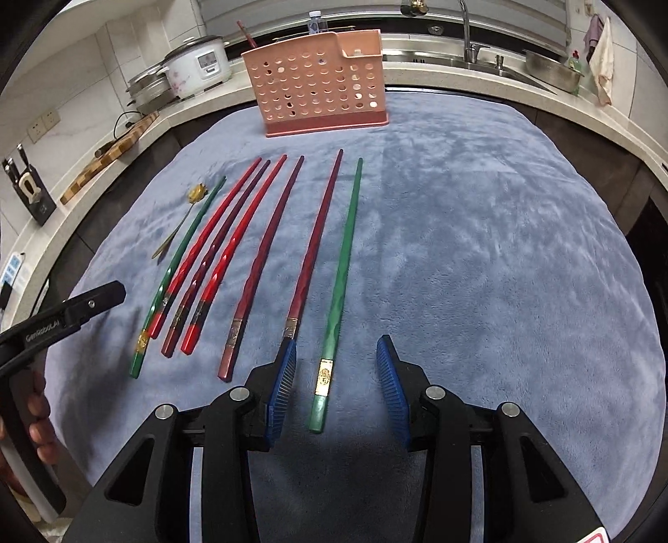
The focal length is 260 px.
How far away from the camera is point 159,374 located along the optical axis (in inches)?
5.65

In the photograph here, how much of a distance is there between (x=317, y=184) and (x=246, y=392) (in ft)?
0.644

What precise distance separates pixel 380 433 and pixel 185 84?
41.98 inches

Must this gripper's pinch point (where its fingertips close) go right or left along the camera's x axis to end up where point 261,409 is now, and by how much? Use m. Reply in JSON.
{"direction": "left", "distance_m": 0.025}

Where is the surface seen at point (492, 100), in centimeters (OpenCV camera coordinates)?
(35.2, -40.4, 39.3)

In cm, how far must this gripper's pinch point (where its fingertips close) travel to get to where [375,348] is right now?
2.1

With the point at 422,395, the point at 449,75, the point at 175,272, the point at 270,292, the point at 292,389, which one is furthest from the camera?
the point at 449,75

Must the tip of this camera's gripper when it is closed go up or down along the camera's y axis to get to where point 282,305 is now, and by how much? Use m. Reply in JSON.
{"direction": "up", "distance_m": 0.021}

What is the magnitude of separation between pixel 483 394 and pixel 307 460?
9.5 centimetres

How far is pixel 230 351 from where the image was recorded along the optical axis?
14.2 centimetres

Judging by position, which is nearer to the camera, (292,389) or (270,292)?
(292,389)

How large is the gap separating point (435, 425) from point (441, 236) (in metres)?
0.135

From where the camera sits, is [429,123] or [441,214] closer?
[441,214]

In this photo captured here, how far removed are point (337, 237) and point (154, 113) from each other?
91.4 cm

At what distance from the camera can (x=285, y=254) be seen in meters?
0.185

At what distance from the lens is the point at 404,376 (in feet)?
0.300

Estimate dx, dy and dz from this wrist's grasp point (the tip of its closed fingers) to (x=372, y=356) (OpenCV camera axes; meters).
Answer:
(0.018, 0.004, 0.004)

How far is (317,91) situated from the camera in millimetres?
271

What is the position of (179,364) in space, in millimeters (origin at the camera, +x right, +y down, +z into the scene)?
(-105, 56, 146)

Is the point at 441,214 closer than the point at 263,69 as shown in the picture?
Yes

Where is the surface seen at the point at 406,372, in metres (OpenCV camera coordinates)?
(0.028, 0.035, 0.093)

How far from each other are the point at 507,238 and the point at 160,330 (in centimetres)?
27.1

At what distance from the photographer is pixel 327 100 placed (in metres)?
0.282

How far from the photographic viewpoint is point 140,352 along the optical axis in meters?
0.151

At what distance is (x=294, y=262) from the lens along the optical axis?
179 mm

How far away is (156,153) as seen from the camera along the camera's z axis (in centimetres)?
54.2

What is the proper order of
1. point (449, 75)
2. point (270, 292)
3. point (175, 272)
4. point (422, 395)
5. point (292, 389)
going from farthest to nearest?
point (449, 75) → point (175, 272) → point (270, 292) → point (292, 389) → point (422, 395)
